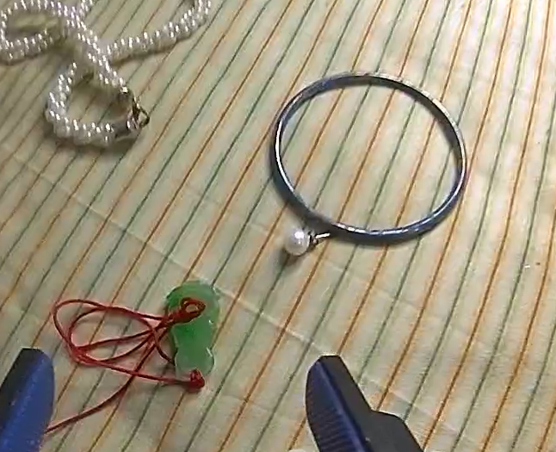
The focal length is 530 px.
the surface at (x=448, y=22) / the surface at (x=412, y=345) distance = 5 inches
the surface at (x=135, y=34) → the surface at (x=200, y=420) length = 6 inches
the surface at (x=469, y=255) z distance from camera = 7 inches
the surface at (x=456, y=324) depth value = 6 inches
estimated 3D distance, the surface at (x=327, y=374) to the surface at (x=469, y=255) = 3 inches
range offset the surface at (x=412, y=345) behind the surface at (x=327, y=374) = 2 inches
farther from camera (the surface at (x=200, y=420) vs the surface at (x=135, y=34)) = The surface at (x=135, y=34)
